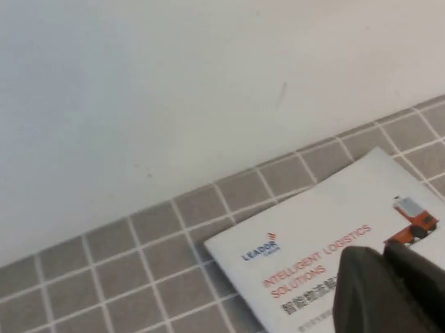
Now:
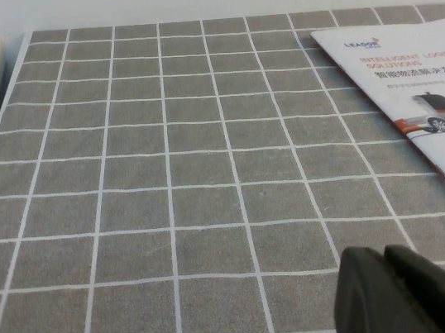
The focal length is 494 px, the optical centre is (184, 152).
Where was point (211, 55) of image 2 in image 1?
[107, 304]
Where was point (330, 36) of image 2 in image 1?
[225, 246]
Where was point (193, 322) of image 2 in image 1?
out of view
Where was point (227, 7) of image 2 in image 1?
[109, 215]
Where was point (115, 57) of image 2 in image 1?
out of view
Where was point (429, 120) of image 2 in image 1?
out of view
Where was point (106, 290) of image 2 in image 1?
out of view
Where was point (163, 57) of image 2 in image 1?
[54, 322]
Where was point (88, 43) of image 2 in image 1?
out of view
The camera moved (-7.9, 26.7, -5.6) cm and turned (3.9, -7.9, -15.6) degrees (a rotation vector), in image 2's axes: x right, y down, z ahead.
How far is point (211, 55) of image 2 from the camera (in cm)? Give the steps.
Match in image 1: (107, 304)
Lens distortion: small
With the camera's turn undone = (107, 304) rotated by (-3.9, 7.9, 15.6) degrees = (131, 321)
Shift in y = 321 - 55 = 266 px
Pixels from centre = 321 - 152 = 169 px
Depth = (focal length × move down - pixels from centre × move ahead) / shift = (494 × 26.7 - 169 × (-5.6)) / 266 = (13189.8 - (-946.4)) / 266 = 14136.2 / 266 = 53.1 cm
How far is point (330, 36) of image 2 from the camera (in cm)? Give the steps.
Match in image 1: (225, 246)
Lens distortion: small
With the camera's turn undone = (225, 246) rotated by (-3.9, 7.9, 15.6) degrees = (263, 300)
Shift in y = 300 - 36 = 264 px
Pixels from centre = 300 - 152 = 148 px
Depth = (focal length × move down - pixels from centre × move ahead) / shift = (494 × 26.7 - 148 × (-5.6)) / 264 = (13189.8 - (-828.8)) / 264 = 14018.6 / 264 = 53.1 cm
